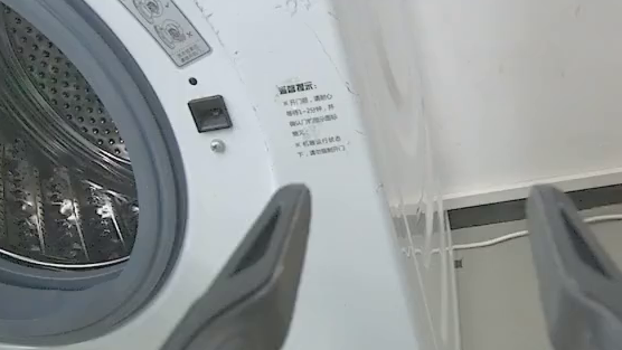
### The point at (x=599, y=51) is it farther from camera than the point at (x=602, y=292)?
Yep

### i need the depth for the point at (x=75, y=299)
50 cm

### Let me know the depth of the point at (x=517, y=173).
89 cm

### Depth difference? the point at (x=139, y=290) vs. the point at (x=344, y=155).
12 cm

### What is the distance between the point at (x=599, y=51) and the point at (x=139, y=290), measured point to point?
70 cm

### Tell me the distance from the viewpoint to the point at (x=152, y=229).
41 cm

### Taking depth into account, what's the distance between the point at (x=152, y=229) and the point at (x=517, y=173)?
67 cm

